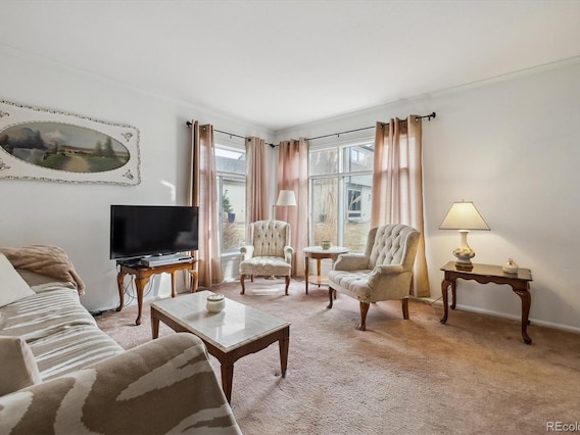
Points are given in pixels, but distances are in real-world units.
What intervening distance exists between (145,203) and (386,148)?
3198 millimetres

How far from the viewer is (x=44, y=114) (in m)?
2.78

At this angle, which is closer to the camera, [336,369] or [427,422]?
[427,422]

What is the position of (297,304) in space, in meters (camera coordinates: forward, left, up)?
(3.49, -0.09, -1.05)

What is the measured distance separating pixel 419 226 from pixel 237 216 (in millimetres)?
2760

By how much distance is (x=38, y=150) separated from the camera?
2753 mm

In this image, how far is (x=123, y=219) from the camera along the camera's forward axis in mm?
3015

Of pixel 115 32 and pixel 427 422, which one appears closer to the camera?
pixel 427 422

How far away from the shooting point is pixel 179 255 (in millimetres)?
3327

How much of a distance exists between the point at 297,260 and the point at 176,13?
3661 millimetres

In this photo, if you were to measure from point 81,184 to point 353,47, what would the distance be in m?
3.04

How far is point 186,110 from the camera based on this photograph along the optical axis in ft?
12.9

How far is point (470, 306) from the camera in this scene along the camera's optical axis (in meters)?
3.38

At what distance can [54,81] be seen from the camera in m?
2.86

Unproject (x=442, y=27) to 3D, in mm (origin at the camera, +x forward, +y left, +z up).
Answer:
(2329, -1213, 1515)

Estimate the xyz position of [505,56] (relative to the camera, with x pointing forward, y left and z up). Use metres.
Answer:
(2.77, -2.03, 1.52)

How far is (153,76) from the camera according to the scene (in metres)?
3.14

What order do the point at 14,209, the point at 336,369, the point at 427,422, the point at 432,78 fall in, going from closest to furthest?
1. the point at 427,422
2. the point at 336,369
3. the point at 14,209
4. the point at 432,78

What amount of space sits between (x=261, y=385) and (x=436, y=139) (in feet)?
10.9

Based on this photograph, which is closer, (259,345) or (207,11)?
(259,345)

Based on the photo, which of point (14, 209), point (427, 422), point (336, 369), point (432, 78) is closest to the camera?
point (427, 422)

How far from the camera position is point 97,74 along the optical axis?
309 centimetres

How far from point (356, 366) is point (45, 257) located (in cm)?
267
